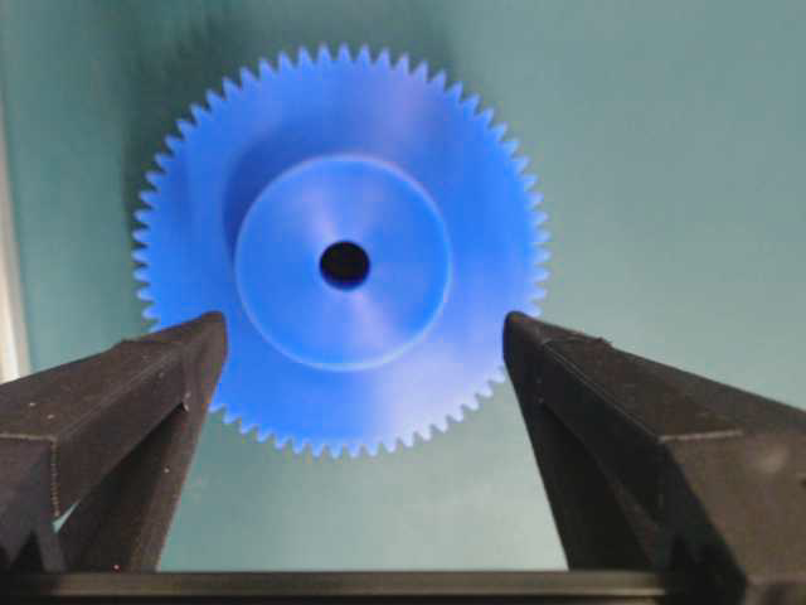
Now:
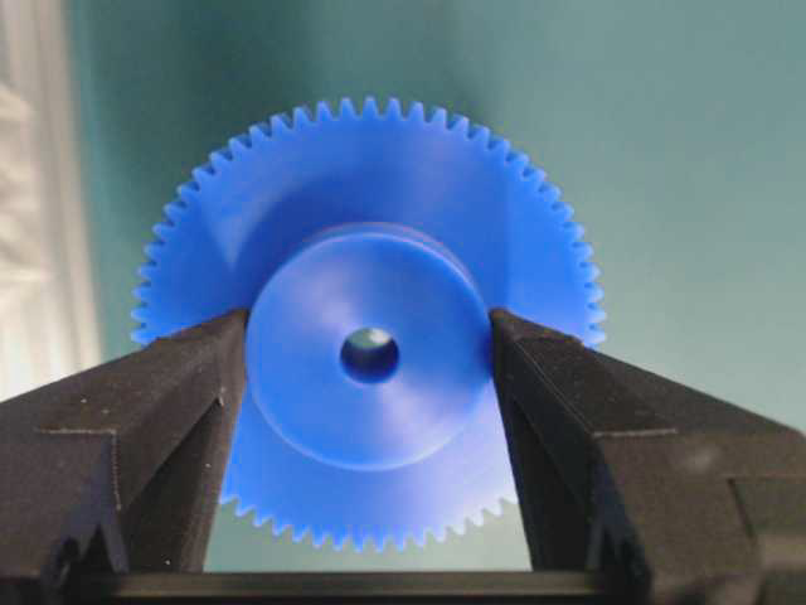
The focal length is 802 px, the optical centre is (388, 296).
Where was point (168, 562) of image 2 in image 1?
on the gripper
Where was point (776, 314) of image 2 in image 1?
[769, 230]
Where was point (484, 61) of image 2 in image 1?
out of view
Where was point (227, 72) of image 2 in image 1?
out of view
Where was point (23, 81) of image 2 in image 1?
out of view
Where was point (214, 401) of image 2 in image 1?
on the gripper
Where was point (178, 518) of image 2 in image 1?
on the gripper
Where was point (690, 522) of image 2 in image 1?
on the gripper
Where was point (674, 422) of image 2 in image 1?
on the gripper
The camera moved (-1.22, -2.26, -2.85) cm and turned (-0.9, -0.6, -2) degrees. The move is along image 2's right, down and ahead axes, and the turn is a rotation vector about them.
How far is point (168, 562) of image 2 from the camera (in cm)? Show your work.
In image 1: it moves with the camera, so can't triangulate
Depth: about 11.5 cm
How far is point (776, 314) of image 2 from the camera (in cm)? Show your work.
In image 1: (769, 230)
Lens distortion: small
With the camera's turn undone = (769, 230) rotated by (0.9, 0.6, 2) degrees = (782, 231)
Parallax in y = 231 - 314 = -83 px
Pixels from centre = 231 - 296 = -65 px
Depth = (focal length * move down - pixels from centre * move ahead) / parallax = (802 * (-2.26) - (-65) * (-2.85)) / (-83) = (-1812.52 - 185.25) / (-83) = -1997.77 / (-83) = 24.1 cm
